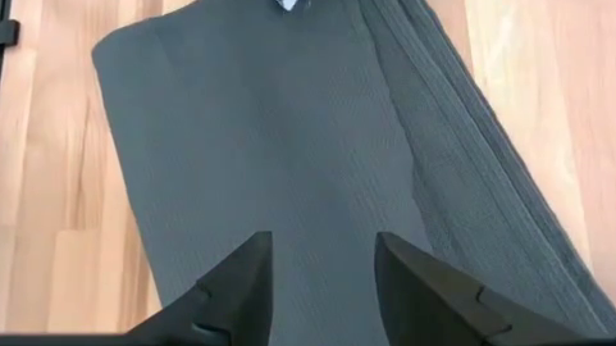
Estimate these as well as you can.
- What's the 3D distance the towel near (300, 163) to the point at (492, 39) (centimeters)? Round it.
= 14
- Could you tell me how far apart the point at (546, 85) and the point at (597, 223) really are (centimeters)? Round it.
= 8
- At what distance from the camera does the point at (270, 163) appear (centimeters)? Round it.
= 29
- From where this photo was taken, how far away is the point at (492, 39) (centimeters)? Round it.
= 27
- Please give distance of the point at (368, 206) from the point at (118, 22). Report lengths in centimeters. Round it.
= 27
